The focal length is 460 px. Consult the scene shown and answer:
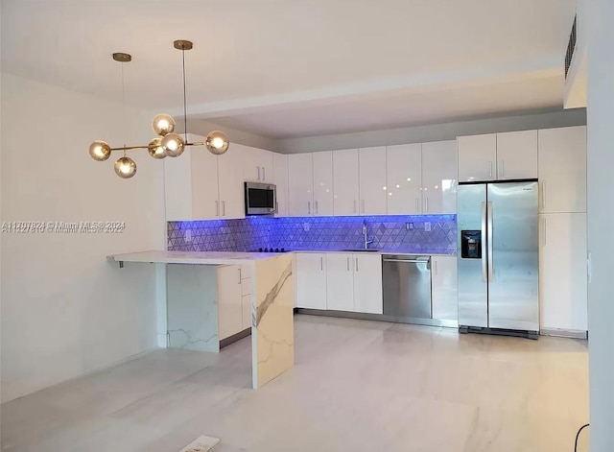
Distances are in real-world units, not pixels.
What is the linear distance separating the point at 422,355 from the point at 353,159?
274 centimetres

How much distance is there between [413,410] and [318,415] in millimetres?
669

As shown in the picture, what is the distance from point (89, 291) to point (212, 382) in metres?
1.38

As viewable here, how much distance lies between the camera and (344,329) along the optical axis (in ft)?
18.1

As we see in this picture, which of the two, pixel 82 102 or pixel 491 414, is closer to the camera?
pixel 491 414

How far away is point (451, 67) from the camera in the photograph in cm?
353

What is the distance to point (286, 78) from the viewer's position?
12.2ft

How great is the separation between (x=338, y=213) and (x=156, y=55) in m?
3.55

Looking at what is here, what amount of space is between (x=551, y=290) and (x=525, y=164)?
138 cm

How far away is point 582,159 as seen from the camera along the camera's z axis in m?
4.78

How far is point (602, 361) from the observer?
1.61 m

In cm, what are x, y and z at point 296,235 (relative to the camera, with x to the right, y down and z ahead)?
(-15, 14, 686)

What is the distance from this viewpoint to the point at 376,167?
597 cm

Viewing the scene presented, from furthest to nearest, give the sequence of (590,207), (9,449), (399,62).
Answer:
(399,62) → (9,449) → (590,207)

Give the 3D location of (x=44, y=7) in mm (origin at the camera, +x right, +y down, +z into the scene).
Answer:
(-1375, -1147, 2414)

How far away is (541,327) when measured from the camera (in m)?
5.04

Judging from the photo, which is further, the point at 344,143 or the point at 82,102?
the point at 344,143

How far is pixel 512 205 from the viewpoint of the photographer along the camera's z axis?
491cm

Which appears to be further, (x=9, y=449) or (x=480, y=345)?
(x=480, y=345)

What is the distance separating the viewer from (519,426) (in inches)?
117

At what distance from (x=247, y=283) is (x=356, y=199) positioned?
1.88 metres

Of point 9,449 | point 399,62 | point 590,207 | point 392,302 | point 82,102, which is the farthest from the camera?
point 392,302

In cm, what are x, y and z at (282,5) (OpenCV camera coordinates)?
(-13, -116, 242)
